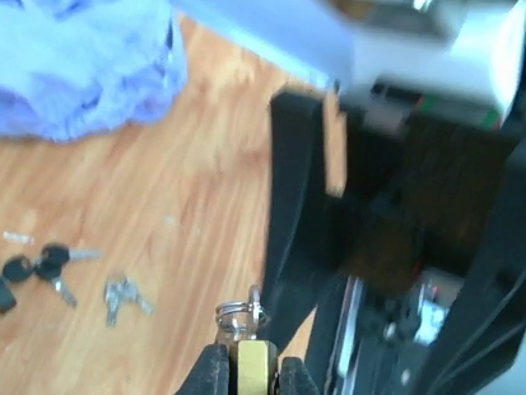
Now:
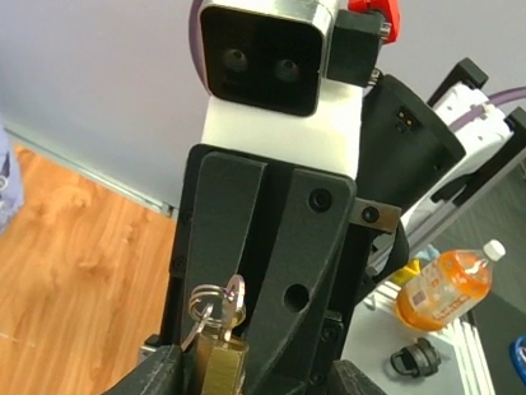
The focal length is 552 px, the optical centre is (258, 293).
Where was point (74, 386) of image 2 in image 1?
[238, 277]
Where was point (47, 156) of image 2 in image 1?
[209, 25]
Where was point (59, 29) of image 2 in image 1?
out of view
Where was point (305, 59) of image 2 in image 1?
moved
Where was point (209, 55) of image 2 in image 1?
moved
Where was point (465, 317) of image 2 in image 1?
out of view
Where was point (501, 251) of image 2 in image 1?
out of view
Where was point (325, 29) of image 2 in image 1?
out of view
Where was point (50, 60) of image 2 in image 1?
out of view
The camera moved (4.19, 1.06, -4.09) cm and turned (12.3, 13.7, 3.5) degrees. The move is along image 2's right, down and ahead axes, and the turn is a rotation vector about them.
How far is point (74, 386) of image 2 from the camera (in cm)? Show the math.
In image 1: (238, 277)
Lens distortion: small
Without the rotation = (238, 277) rotated by (-12.3, -13.7, -3.5) degrees = (103, 405)
Shift in x = 103 - 74 = 29 px
Pixels from centre = 103 - 258 = -155 px
Depth = (focal length * move right - pixels from centre * move ahead) / shift = (552 * 4.19 - (-155) * (-4.09)) / 29 = (2312.88 - 633.95) / 29 = 1678.93 / 29 = 57.9 cm
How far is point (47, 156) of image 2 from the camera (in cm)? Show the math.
In image 1: (209, 25)
Lens distortion: small
Without the rotation = (209, 25) rotated by (-12.3, -13.7, -3.5) degrees = (67, 157)
Shift in x = 67 - 47 = 20 px
Pixels from centre = 67 - 258 = -191 px
Depth = (focal length * move right - pixels from centre * move ahead) / shift = (552 * 4.19 - (-191) * (-4.09)) / 20 = (2312.88 - 781.19) / 20 = 1531.69 / 20 = 76.6 cm
